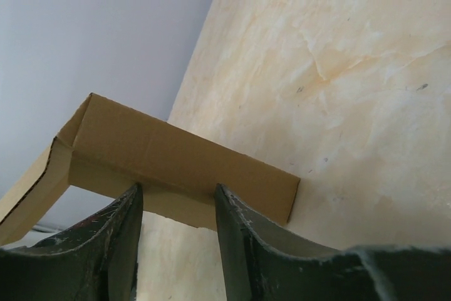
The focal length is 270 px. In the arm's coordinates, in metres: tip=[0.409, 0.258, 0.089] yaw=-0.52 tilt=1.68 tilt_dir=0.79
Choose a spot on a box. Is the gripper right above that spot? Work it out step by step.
Box: at (171, 153)
Where the gripper would land: (179, 189)
Error right in the picture ~ 0.015 m, ignoring height (the point only appears left of the landing spot because of the viewpoint)
Error up in the picture ~ 0.008 m
Picture right, in the arm's axes = (cos(yaw), sin(yaw)) = (cos(-0.52), sin(-0.52)) = (0.868, -0.497)
Picture up, in the arm's axes = (-sin(yaw), cos(yaw)) = (0.497, 0.868)
Move = error right * picture right + error up * picture up = 0.015 * (0.868, -0.497) + 0.008 * (0.497, 0.868) = (0.017, -0.001) m
Target = tip + move = (0.409, 0.258) + (0.017, -0.001) = (0.426, 0.257) m
Length of the move = sqrt(0.017**2 + (-0.001)**2) = 0.017 m
Lined up (within 0.02 m)? 0.017 < 0.02, so yes
